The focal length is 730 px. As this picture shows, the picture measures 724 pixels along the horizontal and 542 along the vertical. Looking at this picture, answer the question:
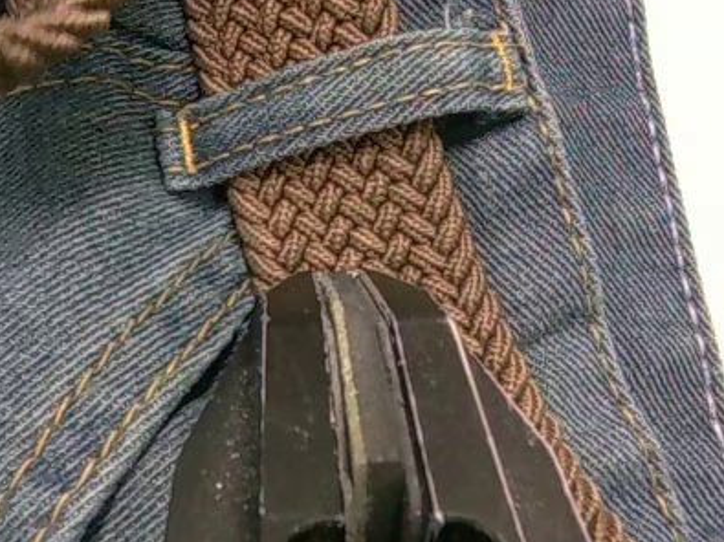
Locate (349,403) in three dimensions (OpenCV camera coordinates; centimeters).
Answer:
(-0.1, 1.2, 6.4)

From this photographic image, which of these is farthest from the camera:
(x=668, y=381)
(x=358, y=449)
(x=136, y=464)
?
(x=668, y=381)

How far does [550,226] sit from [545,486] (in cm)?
5.3

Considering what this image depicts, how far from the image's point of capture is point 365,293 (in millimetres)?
82

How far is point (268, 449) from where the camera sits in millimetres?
60

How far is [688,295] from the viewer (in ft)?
0.37

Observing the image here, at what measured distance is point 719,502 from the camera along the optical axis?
0.339 ft

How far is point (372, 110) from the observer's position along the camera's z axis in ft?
0.32

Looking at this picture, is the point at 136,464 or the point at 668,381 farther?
the point at 668,381

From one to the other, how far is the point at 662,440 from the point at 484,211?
4.1 centimetres

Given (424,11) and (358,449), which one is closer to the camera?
(358,449)

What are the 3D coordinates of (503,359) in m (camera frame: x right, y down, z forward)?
(0.018, 0.011, 0.094)

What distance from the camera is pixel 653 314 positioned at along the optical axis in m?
0.11

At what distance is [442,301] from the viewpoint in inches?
3.81

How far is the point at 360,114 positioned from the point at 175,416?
4.6cm

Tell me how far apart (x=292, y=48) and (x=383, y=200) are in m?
0.03

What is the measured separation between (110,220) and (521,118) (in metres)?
0.06

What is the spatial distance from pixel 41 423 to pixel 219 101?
0.05m

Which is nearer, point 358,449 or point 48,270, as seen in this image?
point 358,449

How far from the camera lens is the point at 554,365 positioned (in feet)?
0.35

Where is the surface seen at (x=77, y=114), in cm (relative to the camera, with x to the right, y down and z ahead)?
(-3.9, -2.2, 9.7)

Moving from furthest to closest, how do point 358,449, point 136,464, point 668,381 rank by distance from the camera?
point 668,381 > point 136,464 > point 358,449

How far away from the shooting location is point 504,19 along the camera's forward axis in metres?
0.11
